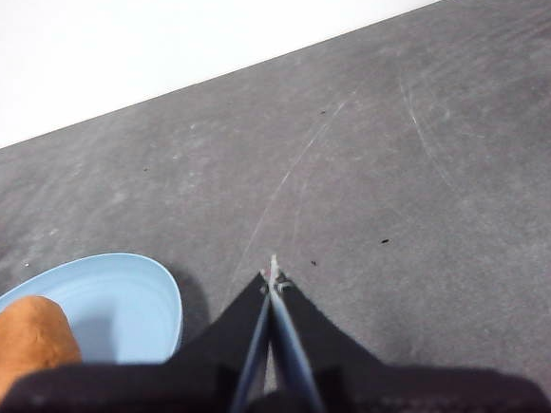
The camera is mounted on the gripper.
Operator: Could you estimate how far the plate at (x=141, y=300) is from the camera?
Robot: 32.4 cm
Operator: What's the distance from my viewpoint to the spot at (x=249, y=8)?
Robot: 70.4 cm
Operator: If I'm looking through this camera, how far away is the spot at (x=435, y=259)?
Robot: 28.1 cm
Operator: Find which of the spot at (x=271, y=245) and the spot at (x=357, y=7) lies farther from the camera.
Robot: the spot at (x=357, y=7)
Operator: Estimate the distance between the camera and the spot at (x=220, y=162).
Robot: 47.9 cm
Operator: Which is further into the scene, the spot at (x=78, y=12) or the spot at (x=506, y=37)?
Robot: the spot at (x=78, y=12)
Operator: How far apart, point to point, are the plate at (x=141, y=300) and the spot at (x=78, y=12)?
Robot: 55.8 cm
